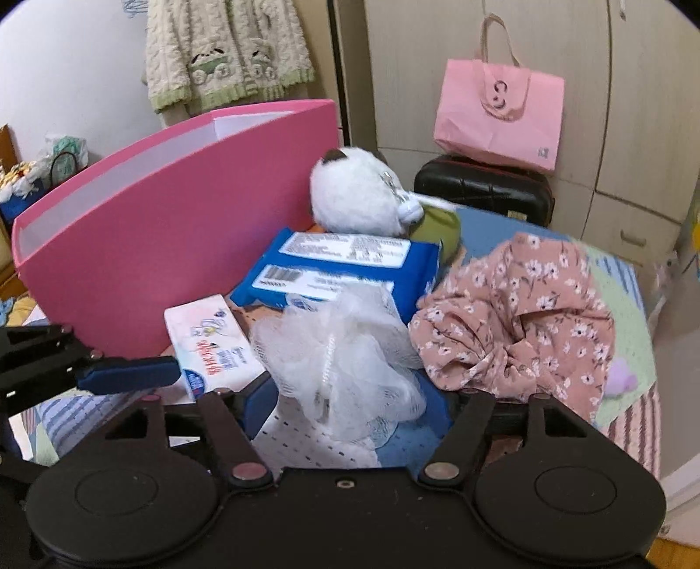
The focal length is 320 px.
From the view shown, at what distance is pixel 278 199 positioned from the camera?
0.246 metres

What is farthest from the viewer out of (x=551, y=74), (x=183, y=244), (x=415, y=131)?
(x=415, y=131)

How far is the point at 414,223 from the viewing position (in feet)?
0.732

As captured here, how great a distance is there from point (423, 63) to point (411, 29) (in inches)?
4.41

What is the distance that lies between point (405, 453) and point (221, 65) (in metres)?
1.025

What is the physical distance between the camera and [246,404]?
9.7cm

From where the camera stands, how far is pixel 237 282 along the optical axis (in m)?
0.231

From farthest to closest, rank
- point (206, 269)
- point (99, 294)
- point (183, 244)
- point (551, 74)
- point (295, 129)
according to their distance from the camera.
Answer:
point (551, 74), point (295, 129), point (206, 269), point (183, 244), point (99, 294)

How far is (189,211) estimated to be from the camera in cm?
18.2

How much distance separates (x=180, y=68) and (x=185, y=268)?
33.01 inches

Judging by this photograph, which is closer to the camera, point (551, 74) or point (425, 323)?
point (425, 323)

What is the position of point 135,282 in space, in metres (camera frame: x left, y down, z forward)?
(0.124, -0.014, 0.164)

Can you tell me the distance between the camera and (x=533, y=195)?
0.616 meters

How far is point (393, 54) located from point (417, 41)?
0.084 metres

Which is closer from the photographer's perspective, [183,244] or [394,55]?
[183,244]

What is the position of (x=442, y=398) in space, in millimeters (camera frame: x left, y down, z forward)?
(-34, 32, 106)

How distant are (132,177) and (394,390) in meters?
0.377

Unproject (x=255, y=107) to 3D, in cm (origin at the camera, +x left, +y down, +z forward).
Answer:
(9.9, -22.0, 30.3)

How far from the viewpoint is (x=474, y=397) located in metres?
0.089

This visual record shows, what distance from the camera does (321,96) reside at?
1016mm

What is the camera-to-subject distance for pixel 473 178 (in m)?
0.680

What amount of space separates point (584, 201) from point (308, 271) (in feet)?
2.968
